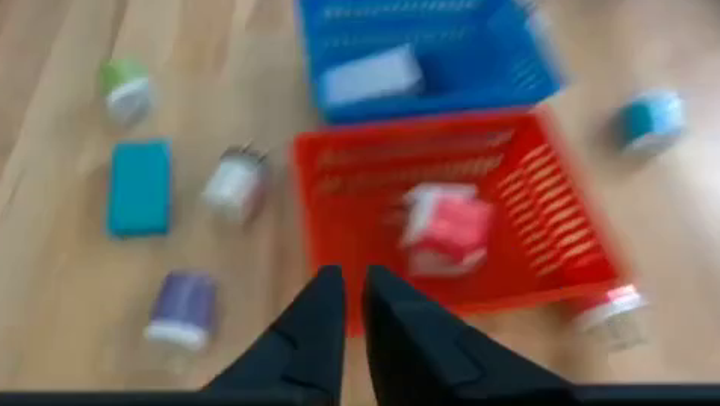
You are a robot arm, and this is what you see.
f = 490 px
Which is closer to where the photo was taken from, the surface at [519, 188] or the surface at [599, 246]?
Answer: The surface at [599, 246] is closer.
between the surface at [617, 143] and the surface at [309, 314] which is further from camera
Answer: I think the surface at [617, 143].
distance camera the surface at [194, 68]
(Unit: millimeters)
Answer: Its depth is about 362 millimetres.
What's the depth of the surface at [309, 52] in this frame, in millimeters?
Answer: The surface at [309, 52] sits about 310 millimetres away.
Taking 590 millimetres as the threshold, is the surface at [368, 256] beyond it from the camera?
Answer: no
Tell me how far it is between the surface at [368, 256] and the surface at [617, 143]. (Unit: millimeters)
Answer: Around 210 millimetres.
